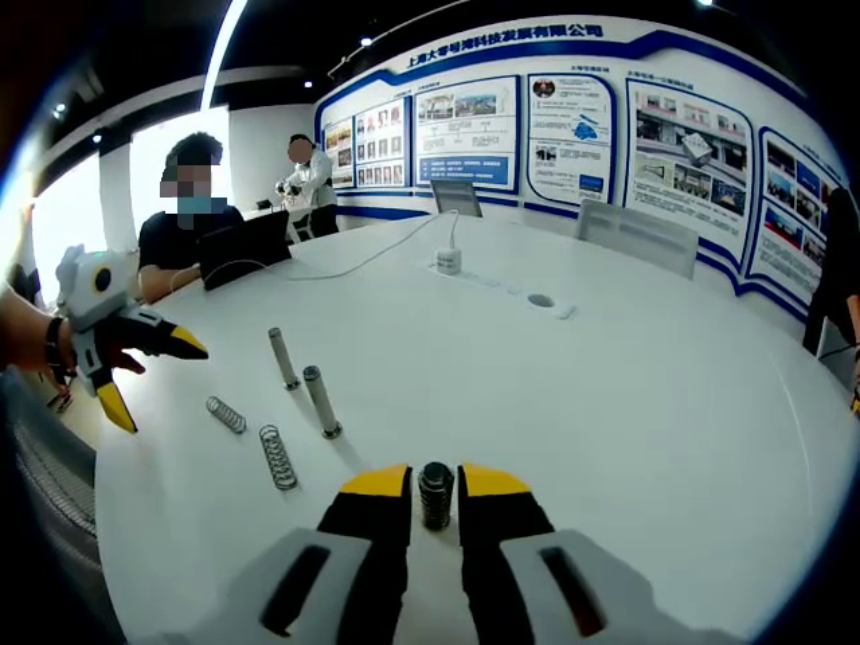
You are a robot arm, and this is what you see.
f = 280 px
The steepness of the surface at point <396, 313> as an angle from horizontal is 0 deg.
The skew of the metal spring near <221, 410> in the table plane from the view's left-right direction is 22 deg.
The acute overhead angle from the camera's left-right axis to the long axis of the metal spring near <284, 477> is 53 deg.
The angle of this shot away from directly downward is 60 deg.
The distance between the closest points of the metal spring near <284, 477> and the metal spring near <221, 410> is 1.5 cm.
